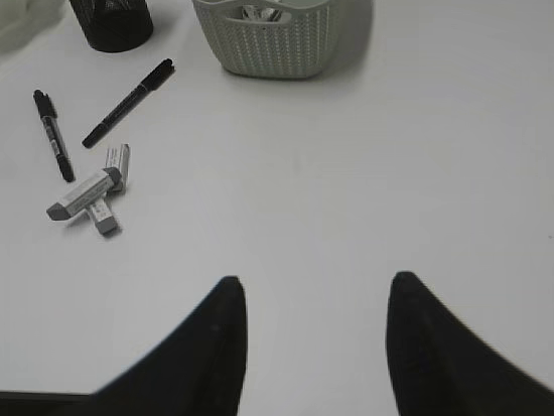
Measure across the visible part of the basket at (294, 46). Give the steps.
Real size ~ 13.5 cm
Edge pixels: (203, 32), (338, 32)
Apparent size = 338 - 203 = 135 px
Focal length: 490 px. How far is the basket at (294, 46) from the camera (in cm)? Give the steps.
Depth = focal length * real size / apparent size = 490 * 13.5 / 135 = 49.0 cm
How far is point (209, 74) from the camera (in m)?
0.546
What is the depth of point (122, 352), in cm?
35.6
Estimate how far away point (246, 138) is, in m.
0.483
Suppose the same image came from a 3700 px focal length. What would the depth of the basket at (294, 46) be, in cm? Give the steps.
Depth = focal length * real size / apparent size = 3700 * 13.5 / 135 = 370.0 cm
